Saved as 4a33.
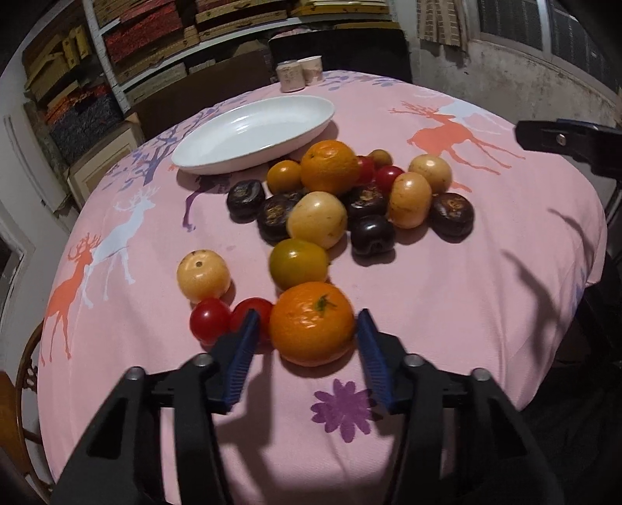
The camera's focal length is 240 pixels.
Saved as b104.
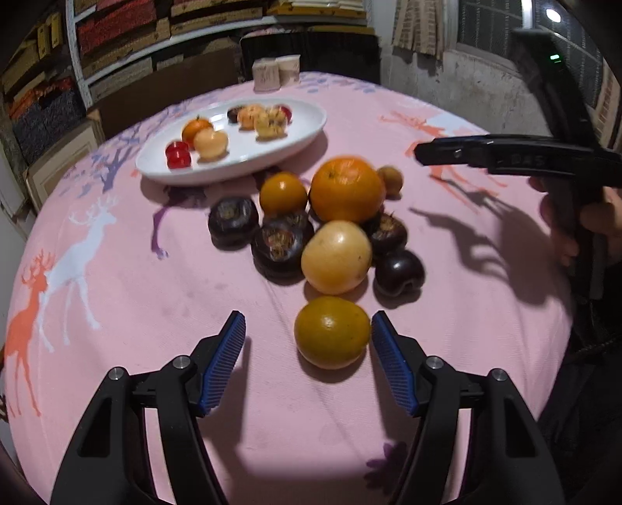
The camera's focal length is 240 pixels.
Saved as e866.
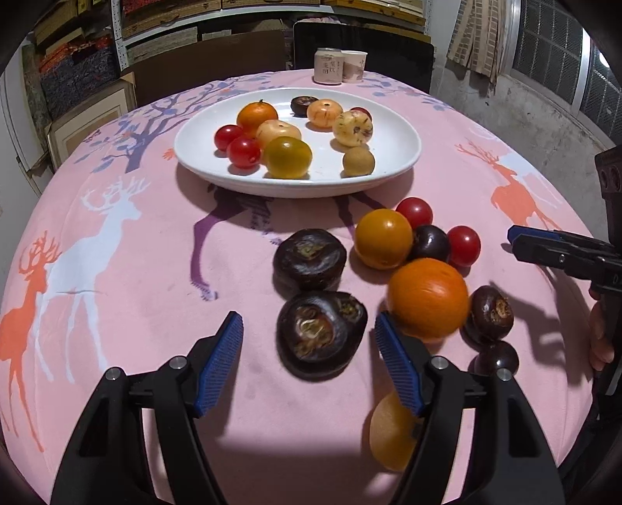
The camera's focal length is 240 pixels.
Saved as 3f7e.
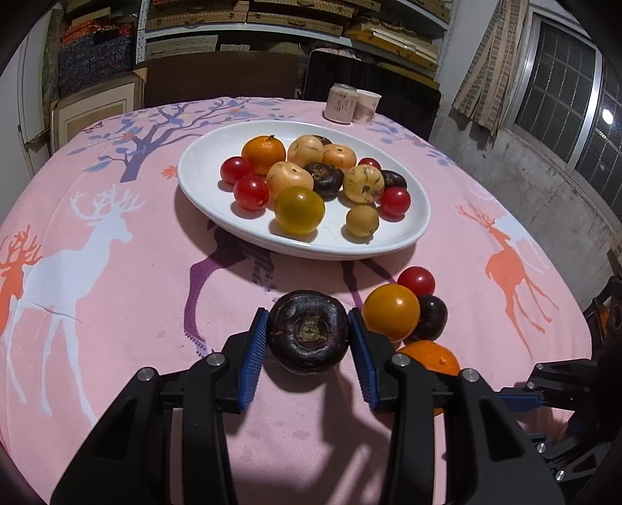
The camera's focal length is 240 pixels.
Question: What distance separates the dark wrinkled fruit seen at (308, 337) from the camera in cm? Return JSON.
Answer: {"value_cm": 10.6}

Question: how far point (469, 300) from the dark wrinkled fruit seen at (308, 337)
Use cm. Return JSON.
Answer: {"value_cm": 17.1}

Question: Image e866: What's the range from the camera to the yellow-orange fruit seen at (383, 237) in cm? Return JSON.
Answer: {"value_cm": 12.9}

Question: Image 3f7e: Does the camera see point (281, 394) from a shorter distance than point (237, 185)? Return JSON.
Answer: {"value": true}

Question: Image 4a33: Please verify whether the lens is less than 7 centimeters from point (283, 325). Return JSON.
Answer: {"value": false}

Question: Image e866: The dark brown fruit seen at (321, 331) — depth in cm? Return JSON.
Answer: {"value_cm": 10.3}

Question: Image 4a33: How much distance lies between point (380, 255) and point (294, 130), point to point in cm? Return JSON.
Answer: {"value_cm": 25.3}

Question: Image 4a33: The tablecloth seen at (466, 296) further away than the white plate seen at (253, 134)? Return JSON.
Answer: {"value": false}

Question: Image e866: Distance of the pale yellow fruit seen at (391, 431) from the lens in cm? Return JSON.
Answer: {"value_cm": 7.7}

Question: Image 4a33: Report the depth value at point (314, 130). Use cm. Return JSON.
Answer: {"value_cm": 25.2}

